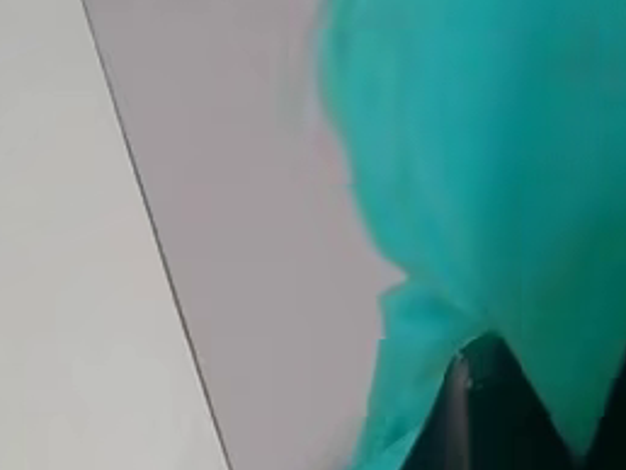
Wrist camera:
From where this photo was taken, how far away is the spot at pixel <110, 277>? ~34.7 centimetres
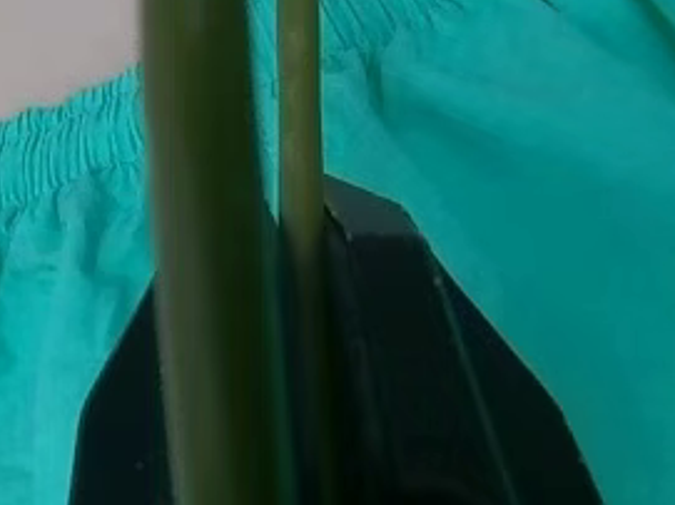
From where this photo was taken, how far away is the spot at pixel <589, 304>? ~16.7 centimetres
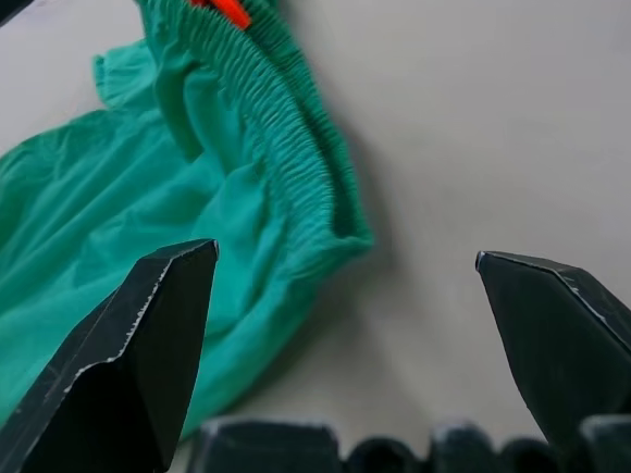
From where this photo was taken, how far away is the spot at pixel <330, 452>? ~4.9 centimetres
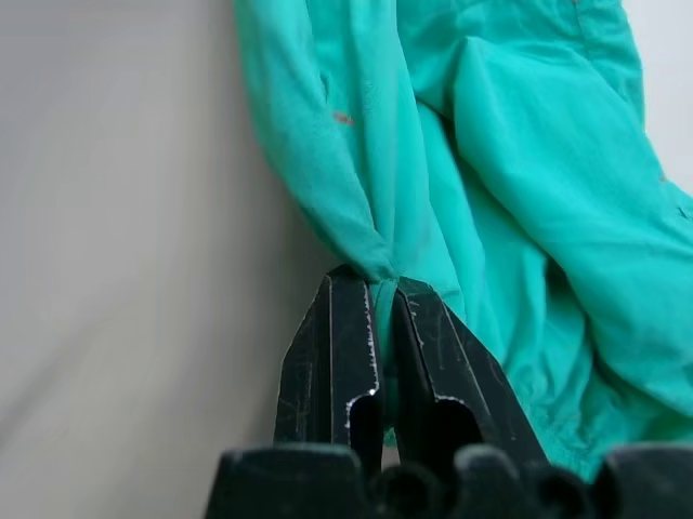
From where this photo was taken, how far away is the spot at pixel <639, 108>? ~17.4 centimetres
